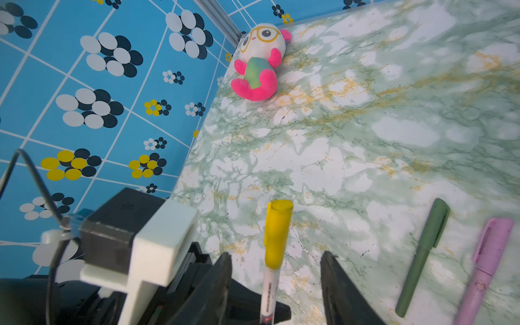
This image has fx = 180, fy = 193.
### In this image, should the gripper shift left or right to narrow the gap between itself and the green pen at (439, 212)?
right

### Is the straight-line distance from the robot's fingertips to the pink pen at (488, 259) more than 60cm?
nope

